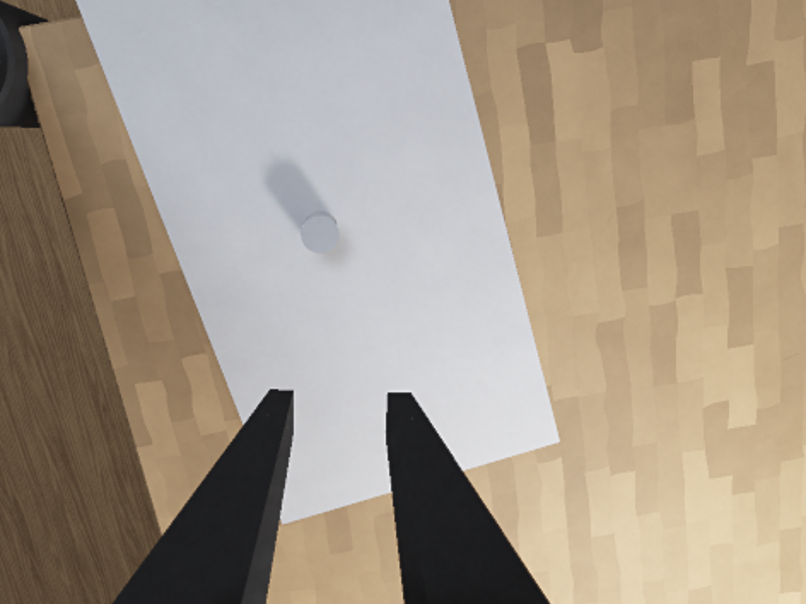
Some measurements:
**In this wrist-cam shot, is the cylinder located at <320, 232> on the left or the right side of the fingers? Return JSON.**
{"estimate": "left"}

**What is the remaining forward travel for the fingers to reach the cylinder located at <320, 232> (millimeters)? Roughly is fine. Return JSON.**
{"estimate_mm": 259}

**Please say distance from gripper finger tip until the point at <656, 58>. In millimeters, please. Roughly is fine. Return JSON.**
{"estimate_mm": 388}

